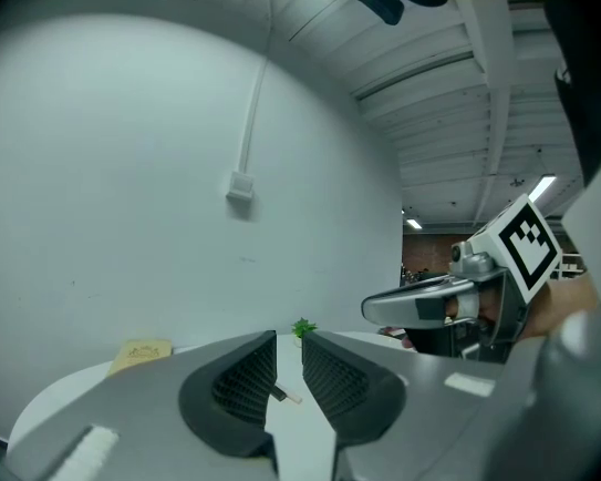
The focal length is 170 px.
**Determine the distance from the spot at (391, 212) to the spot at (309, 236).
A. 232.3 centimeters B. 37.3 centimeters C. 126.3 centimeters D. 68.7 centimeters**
C. 126.3 centimeters

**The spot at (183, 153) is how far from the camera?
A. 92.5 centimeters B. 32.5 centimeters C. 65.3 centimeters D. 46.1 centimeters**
D. 46.1 centimeters

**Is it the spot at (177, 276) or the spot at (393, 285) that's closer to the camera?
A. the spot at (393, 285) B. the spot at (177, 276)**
B. the spot at (177, 276)

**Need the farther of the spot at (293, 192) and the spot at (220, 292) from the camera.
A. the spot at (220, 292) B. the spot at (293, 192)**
B. the spot at (293, 192)

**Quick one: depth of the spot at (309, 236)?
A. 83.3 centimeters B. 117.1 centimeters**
A. 83.3 centimeters

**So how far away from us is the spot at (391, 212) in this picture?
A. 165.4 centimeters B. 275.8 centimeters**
A. 165.4 centimeters

